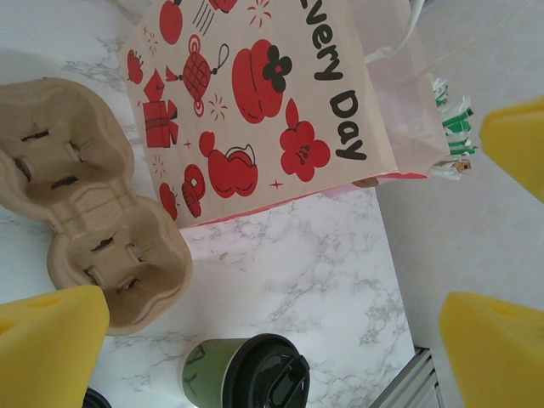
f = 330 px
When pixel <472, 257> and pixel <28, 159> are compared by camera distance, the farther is pixel <472, 257>.
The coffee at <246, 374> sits 266 mm from the camera.
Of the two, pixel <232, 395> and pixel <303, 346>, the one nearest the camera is pixel <232, 395>.
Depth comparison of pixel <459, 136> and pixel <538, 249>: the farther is pixel <538, 249>.
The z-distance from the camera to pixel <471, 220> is 652 mm.
